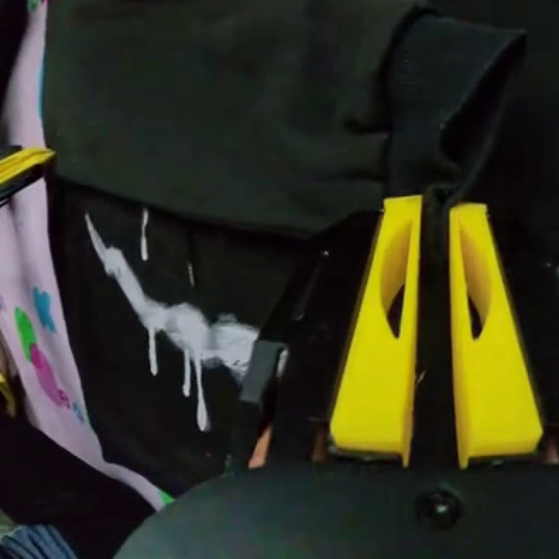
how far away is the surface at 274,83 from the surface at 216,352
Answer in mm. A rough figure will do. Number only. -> 231
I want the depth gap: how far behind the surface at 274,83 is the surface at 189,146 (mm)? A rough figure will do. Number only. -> 63
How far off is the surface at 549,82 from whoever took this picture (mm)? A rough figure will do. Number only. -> 136
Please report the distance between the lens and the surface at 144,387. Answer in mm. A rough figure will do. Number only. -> 469
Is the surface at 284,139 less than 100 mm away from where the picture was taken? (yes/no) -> No
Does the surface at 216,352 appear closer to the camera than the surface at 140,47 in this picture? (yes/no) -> No
